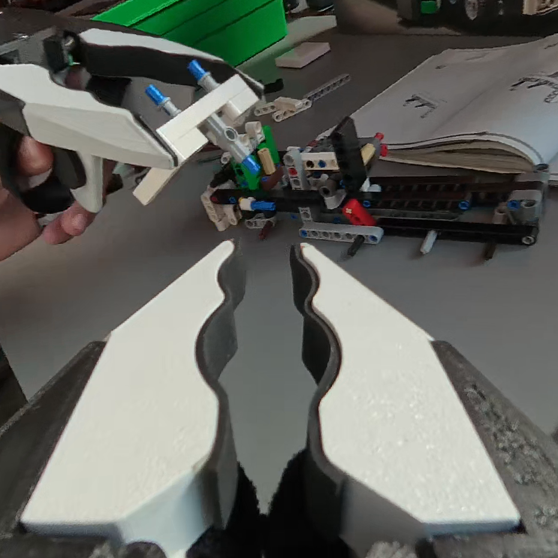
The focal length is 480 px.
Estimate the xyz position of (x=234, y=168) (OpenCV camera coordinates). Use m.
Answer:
(-0.029, -0.072, 0.314)

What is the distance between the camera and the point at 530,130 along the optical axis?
284 millimetres

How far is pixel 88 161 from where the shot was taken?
0.699 feet

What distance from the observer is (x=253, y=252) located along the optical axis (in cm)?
32.0

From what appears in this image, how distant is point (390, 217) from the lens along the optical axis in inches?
11.38

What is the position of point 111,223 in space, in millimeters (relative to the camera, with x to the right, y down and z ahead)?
(-145, -48, 419)

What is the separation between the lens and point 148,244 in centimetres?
37.2

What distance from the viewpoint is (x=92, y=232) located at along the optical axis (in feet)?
1.372

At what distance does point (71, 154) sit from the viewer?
0.213m

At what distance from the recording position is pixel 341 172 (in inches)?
10.47

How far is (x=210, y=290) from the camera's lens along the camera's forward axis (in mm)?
110
